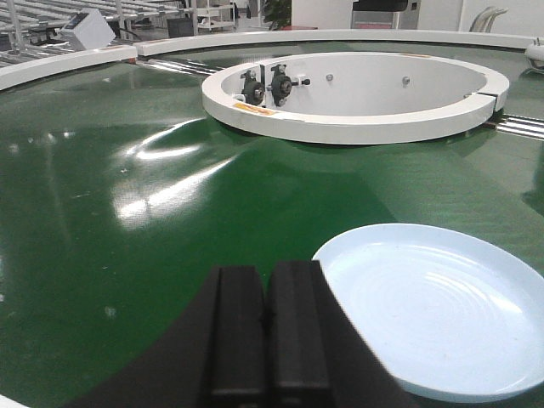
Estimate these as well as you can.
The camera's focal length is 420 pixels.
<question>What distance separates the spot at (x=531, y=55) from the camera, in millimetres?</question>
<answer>around 1076 millimetres</answer>
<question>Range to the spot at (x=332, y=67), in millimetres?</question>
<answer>around 1123 millimetres</answer>
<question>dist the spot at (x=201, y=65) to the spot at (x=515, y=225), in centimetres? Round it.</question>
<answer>around 99 centimetres</answer>
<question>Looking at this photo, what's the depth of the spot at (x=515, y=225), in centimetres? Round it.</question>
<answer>around 42 centimetres</answer>
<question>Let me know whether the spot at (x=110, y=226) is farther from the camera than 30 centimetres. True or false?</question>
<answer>true</answer>
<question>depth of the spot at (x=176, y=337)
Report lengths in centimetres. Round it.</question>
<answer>around 9 centimetres</answer>
